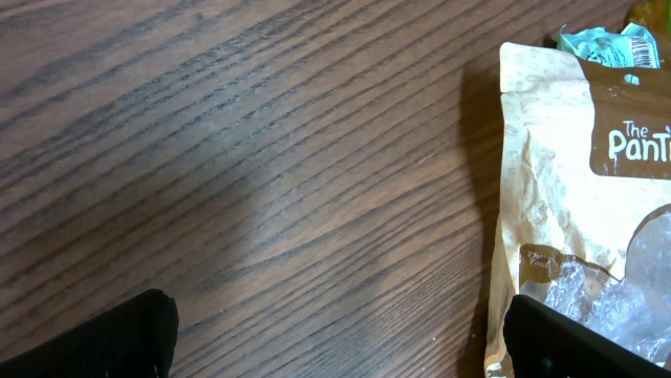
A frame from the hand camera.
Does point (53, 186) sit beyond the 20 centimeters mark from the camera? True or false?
false

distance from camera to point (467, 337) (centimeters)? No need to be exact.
19 centimeters, roughly.

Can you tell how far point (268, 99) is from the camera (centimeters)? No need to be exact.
It's roughly 15 centimeters from the lens.

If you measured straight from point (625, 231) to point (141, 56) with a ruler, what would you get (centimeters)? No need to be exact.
Estimated: 23 centimeters.

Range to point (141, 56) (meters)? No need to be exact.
0.14 meters, roughly.

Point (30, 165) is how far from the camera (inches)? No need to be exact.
Point (30, 165) sits about 5 inches away.

